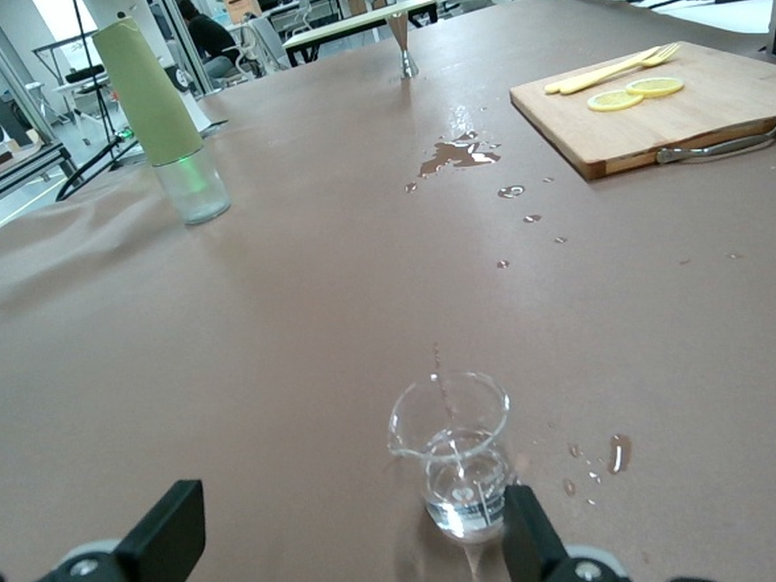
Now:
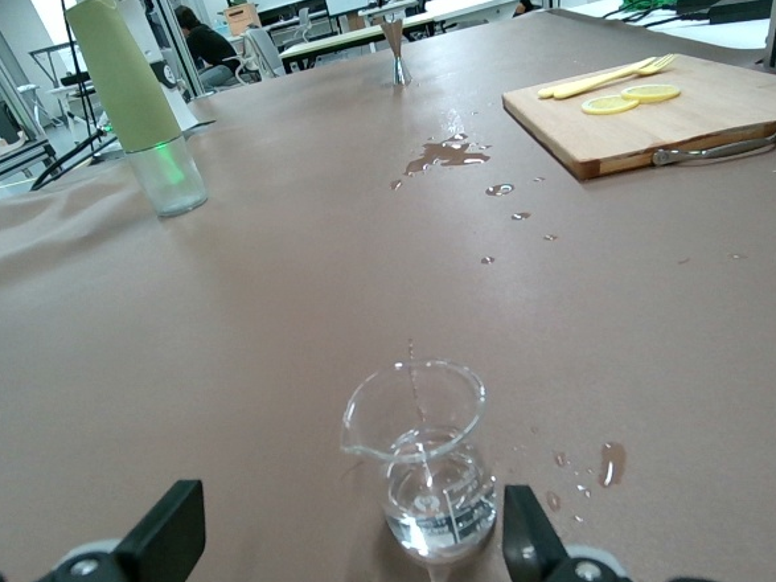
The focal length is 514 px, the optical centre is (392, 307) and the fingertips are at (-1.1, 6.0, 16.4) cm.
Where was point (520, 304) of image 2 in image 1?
[534, 307]
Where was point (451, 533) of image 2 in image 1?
[483, 518]
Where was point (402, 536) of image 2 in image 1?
[440, 520]
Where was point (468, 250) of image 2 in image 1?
[484, 254]
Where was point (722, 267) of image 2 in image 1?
[720, 268]
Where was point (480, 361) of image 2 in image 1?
[500, 363]
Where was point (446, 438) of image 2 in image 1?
[476, 436]
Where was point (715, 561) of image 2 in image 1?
[708, 534]
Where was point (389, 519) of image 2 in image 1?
[428, 506]
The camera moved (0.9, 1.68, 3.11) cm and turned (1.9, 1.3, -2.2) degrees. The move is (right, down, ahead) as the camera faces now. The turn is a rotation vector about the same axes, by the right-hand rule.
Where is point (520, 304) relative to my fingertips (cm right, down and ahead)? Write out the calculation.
Match in image 1: (534, 307)
Lens distortion: small
Without the rotation = (534, 307) rotated by (-1.9, -1.3, 2.2) degrees = (521, 329)
Disparity in y = 329 - 304 = 25 px
Pixels from centre = 329 - 307 = 22 px
Depth = (focal length × move down - pixels from centre × move ahead) / disparity = (514 × 1.68 - 22 × 3.11) / 25 = (863.52 - 68.42) / 25 = 795.1 / 25 = 31.8 cm
Right of the camera = (x - centre x) × depth / focal length = (520 - 392) × 31.8 / 514 = 7.9 cm
Down from the camera = (y - centre y) × depth / focal length = (304 - 307) × 31.8 / 514 = -0.2 cm
Offset = (right, down, depth) - fingertips = (7.9, -0.2, 31.8) - (-1.1, 6.0, 16.4) = (9.0, -6.2, 15.4) cm
Would closing now pinch that exact spot? no
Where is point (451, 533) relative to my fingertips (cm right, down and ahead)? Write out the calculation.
Match in image 1: (483, 518)
Lens distortion: small
Without the rotation = (483, 518) rotated by (-1.9, -1.3, 2.2) degrees = (464, 541)
Disparity in x = 464 - 451 = 13 px
Pixels from centre = 464 - 392 = 72 px
Depth = (focal length × move right - pixels from centre × move ahead) / disparity = (514 × 0.9 - 72 × 3.11) / 13 = (462.6 - 223.92) / 13 = 238.68 / 13 = 18.4 cm
Right of the camera = (x - centre x) × depth / focal length = (451 - 392) × 18.4 / 514 = 2.1 cm
Down from the camera = (y - centre y) × depth / focal length = (533 - 307) × 18.4 / 514 = 8.1 cm
Offset = (right, down, depth) - fingertips = (2.1, 8.1, 18.4) - (-1.1, 6.0, 16.4) = (3.2, 2.1, 2.0) cm
Would closing now pinch that exact spot? no
